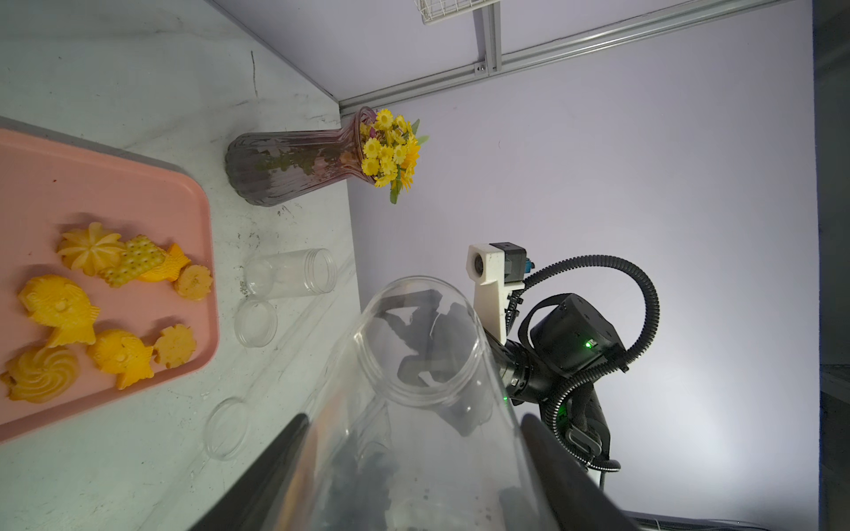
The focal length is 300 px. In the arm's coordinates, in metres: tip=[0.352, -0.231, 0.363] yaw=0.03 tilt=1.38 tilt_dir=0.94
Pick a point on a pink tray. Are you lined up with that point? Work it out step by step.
Pink tray: at (66, 186)
Where the gripper would land if lowered straight down: left of the image
Offset right in the image: about 0.011 m
Offset up in the image: about 0.174 m
Image right, in the arm's axes = (cos(yaw), sin(yaw)) = (cos(0.03), sin(0.03)) = (1.000, 0.030)
Image up, in the arm's axes = (-sin(yaw), cos(yaw)) = (-0.030, 1.000)
Move = offset right * image right + offset up * image up = 0.011 * (1.000, 0.030) + 0.174 * (-0.030, 1.000) = (0.006, 0.174) m
Goal = tip + move = (0.352, -0.231) + (0.006, 0.174) = (0.358, -0.057) m
Length of the move = sqrt(0.006^2 + 0.174^2) = 0.174 m
Lined up (within 0.02 m)? 0.174 >= 0.02, so no
